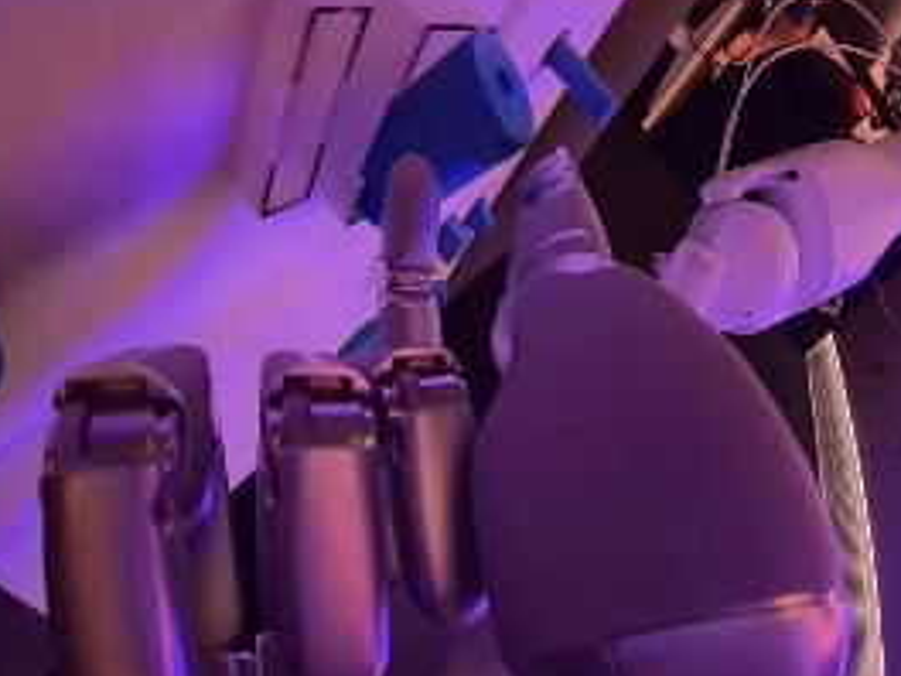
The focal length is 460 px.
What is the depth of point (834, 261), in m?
0.311
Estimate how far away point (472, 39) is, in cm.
11.9
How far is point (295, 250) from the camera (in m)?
0.171
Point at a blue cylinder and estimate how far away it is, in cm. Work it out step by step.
Location: (465, 117)
Opposite edges: (363, 185), (516, 76)
Apparent size = sqrt((516 - 363)^2 + (185 - 76)^2) = 188 px
Actual size ≈ 5.4 cm
Distance from the camera = focal length * actual size / apparent size = 460 * 5.4 / 188 = 13.2 cm
